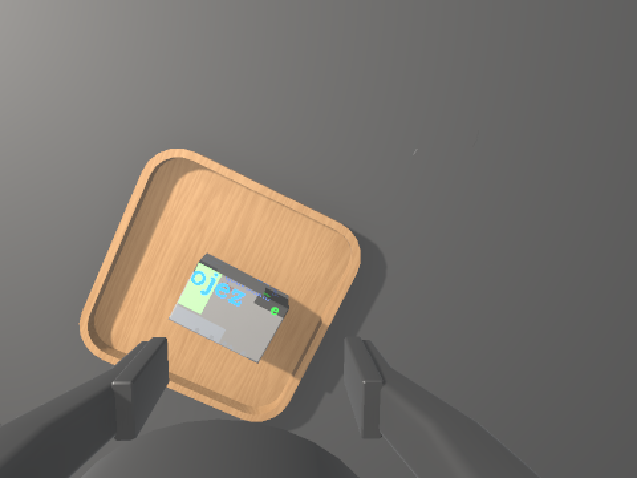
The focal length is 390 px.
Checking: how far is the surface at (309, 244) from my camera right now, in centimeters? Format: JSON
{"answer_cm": 25.8}
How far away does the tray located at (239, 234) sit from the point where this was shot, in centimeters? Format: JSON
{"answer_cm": 25.3}
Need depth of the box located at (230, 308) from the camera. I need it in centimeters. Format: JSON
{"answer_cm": 23.0}
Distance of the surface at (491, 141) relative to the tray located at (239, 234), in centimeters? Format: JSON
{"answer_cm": 17.3}
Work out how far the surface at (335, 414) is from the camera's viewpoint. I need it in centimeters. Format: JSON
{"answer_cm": 28.3}
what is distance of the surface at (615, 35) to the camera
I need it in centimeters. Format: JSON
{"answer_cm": 25.8}
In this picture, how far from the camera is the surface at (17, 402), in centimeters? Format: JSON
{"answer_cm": 26.0}
